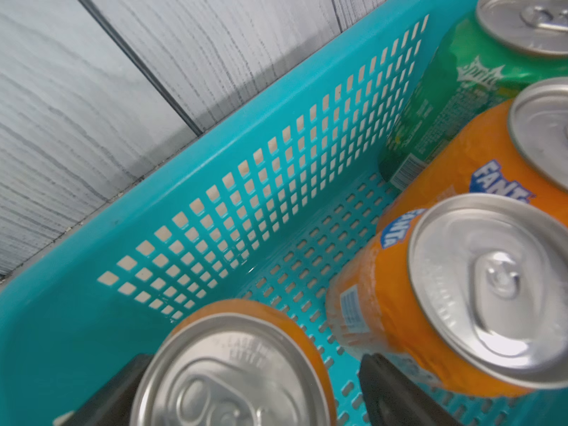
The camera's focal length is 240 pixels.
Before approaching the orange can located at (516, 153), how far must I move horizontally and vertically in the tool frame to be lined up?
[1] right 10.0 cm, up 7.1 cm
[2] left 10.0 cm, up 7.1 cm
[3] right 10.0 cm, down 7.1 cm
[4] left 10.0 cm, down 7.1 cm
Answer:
[1]
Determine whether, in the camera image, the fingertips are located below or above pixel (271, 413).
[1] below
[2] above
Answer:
[2]
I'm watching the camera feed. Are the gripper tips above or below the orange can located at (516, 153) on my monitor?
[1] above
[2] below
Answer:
[2]
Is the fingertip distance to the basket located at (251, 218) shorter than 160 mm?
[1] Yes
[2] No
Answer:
[1]
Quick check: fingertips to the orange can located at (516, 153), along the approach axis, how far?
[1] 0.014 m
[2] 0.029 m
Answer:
[2]
